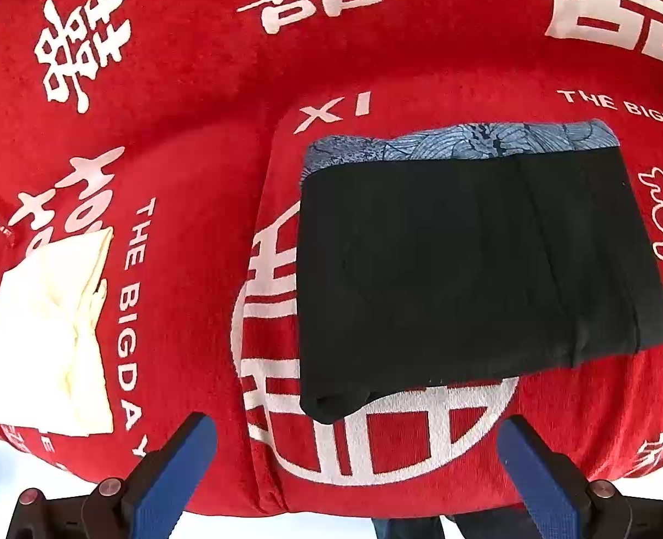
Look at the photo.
closer to viewer the black pants at 473,279 vs the blue patterned waistband at 462,139:
black pants
the spot at 291,290 to the black pants at 473,279 dist (m):
0.182
the red sofa seat at 198,361 distance from viewpoint (m):
0.329
range to the spot at 139,344 (m):
0.343
the spot at 336,91 distance to camera (m):
0.426
depth at the spot at 291,290 (m):
0.333
depth at the spot at 463,84 (m):
0.373
